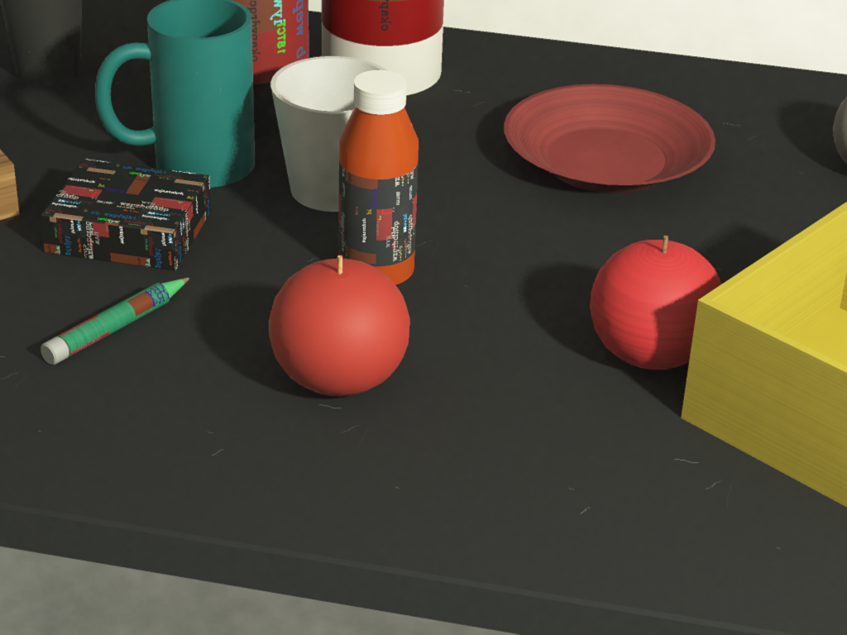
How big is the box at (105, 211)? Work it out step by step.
Physical size ≈ 9.4 cm
Edge pixels: (49, 204), (203, 224)
Size in pixels = √((203 − 49)² + (224 − 204)²) = 155 px
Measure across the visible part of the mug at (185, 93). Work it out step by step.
Physical size ≈ 9.9 cm
Edge pixels: (95, 96), (252, 92)
Size in pixels = √((252 − 95)² + (96 − 92)²) = 157 px
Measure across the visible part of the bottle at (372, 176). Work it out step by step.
Physical size ≈ 4.5 cm
Edge pixels: (339, 176), (417, 177)
Size in pixels = √((417 − 339)² + (177 − 176)²) = 78 px
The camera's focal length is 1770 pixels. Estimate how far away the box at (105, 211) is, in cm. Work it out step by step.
Depth = focal length × physical size / size in pixels = 1770 × 9.4 / 155 = 107.3 cm
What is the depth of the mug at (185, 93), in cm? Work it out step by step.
Depth = focal length × physical size / size in pixels = 1770 × 9.9 / 157 = 111.6 cm
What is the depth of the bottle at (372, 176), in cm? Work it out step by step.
Depth = focal length × physical size / size in pixels = 1770 × 4.5 / 78 = 102.1 cm
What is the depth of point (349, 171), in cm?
102.3
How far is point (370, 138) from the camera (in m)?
1.01
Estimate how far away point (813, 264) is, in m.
1.00
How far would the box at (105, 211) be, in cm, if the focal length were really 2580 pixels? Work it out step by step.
Depth = focal length × physical size / size in pixels = 2580 × 9.4 / 155 = 156.5 cm
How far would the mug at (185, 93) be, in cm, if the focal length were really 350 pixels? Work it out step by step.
Depth = focal length × physical size / size in pixels = 350 × 9.9 / 157 = 22.1 cm
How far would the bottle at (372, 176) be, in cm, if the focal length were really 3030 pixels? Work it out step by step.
Depth = focal length × physical size / size in pixels = 3030 × 4.5 / 78 = 174.8 cm
